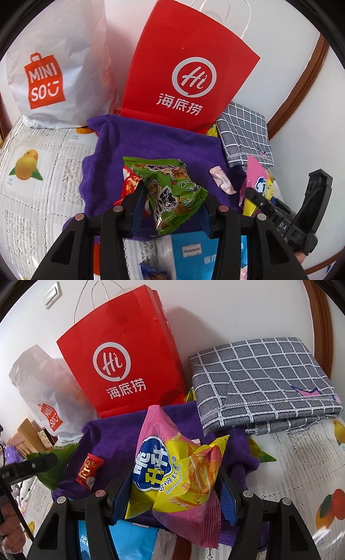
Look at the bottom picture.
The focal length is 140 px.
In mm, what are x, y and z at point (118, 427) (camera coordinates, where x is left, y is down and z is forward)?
(128, 16, 316)

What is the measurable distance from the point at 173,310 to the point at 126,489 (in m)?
0.371

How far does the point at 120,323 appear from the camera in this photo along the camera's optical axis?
0.190 m

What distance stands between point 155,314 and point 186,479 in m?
0.236

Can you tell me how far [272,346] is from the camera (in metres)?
0.249

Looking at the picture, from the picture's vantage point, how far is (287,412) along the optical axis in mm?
160

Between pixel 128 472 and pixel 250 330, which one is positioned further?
pixel 250 330

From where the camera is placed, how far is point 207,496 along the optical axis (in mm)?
75

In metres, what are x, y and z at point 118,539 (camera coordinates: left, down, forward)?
(0.052, 0.110, 0.089)

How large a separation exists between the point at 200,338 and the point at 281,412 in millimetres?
260

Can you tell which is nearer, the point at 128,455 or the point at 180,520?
the point at 180,520

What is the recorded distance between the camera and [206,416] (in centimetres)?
20.3

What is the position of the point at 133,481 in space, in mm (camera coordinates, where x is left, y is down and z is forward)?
(28, 44, 94)

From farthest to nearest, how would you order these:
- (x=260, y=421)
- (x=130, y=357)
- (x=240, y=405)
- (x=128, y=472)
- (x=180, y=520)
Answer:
1. (x=130, y=357)
2. (x=240, y=405)
3. (x=260, y=421)
4. (x=128, y=472)
5. (x=180, y=520)

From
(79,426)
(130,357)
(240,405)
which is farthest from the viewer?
(79,426)

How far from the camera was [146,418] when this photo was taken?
0.121 meters

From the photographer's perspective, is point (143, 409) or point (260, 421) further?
point (143, 409)

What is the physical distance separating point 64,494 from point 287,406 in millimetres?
407

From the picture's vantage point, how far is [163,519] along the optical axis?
7.8 cm

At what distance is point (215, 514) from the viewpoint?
90mm

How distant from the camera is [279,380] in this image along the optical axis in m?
0.215

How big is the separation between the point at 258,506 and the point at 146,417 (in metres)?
0.107

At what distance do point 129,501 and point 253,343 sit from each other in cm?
38.3
